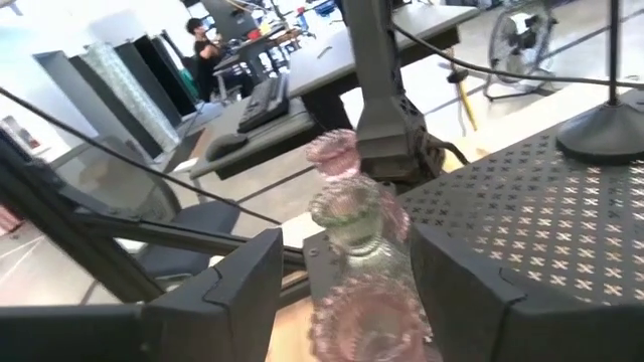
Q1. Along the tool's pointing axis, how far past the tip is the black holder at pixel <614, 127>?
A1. Roughly 5.4 inches

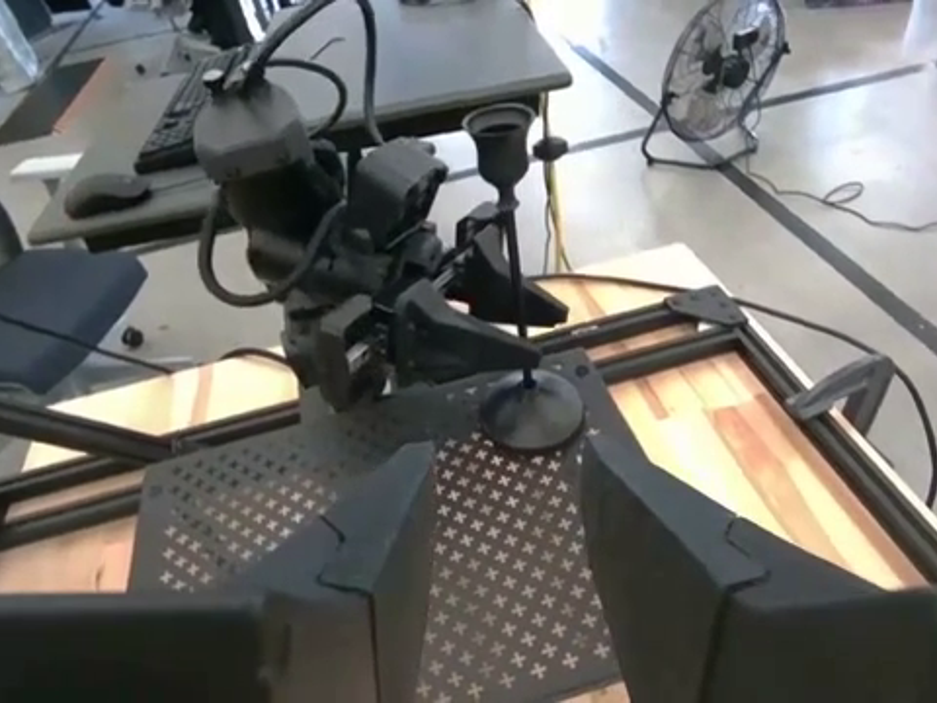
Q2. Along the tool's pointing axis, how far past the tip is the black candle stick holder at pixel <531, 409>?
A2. Roughly 10.7 inches

